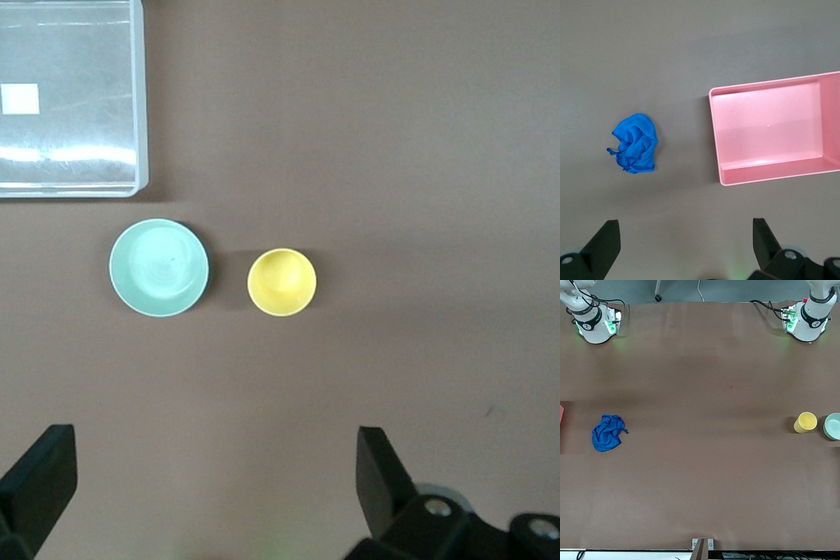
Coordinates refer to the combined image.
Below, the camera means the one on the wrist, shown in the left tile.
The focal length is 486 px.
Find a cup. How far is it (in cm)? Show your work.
Location: (281, 281)
Edges: (247, 283), (317, 283)
Size in pixels = 317 - 247 = 70 px
Actual size ≈ 8.3 cm
Distance = focal length · actual size / size in pixels = 486 · 8.3 / 70 = 57.6 cm
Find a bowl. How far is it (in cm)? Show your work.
Location: (160, 268)
Edges: (108, 268), (208, 268)
Size in pixels = 208 - 108 = 100 px
Actual size ≈ 12.4 cm
Distance = focal length · actual size / size in pixels = 486 · 12.4 / 100 = 60.3 cm
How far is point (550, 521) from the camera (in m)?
0.097
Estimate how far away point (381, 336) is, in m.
0.639
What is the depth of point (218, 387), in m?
0.651
